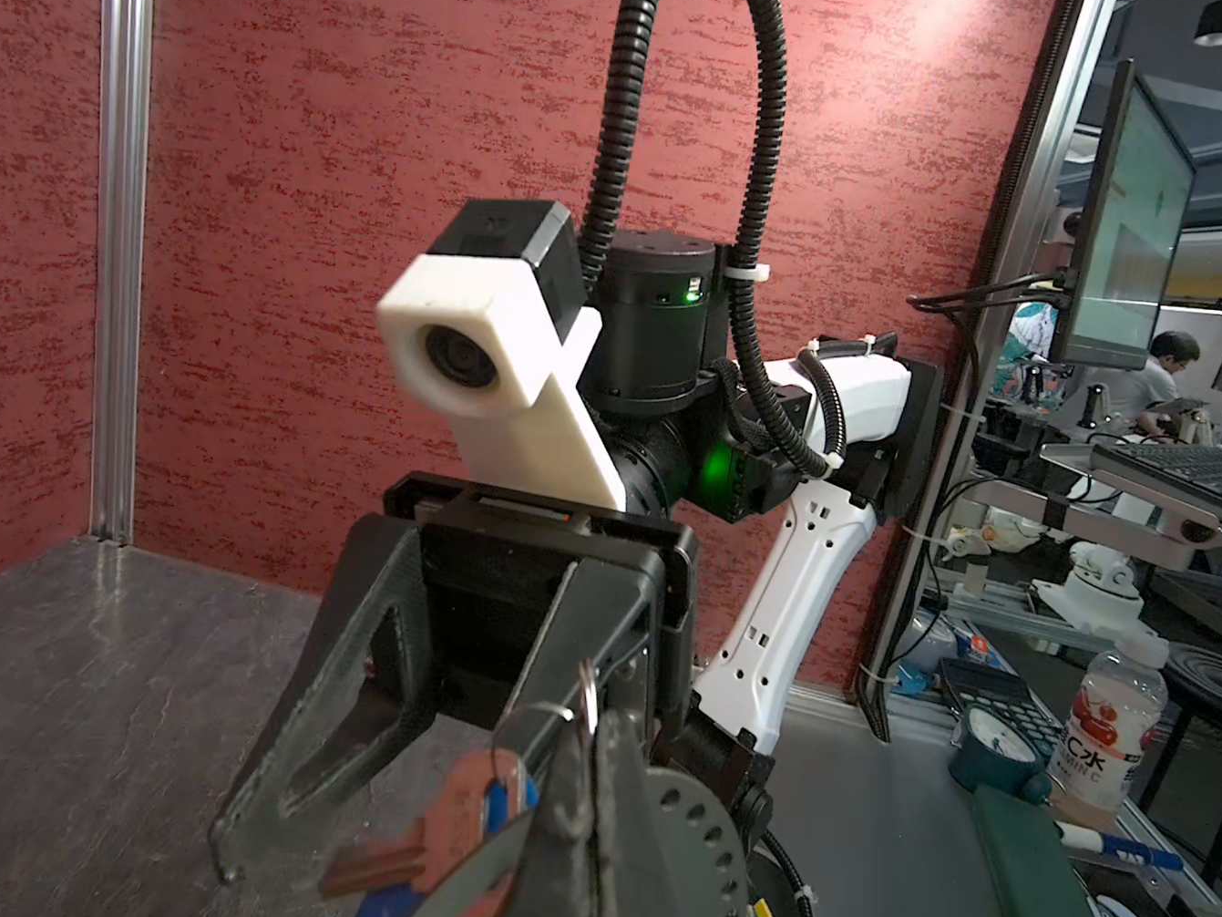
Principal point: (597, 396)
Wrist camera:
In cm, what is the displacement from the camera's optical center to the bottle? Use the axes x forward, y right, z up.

(63.0, 54.1, -29.3)

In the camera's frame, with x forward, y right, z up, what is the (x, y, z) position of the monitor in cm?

(55.8, 50.0, 19.2)

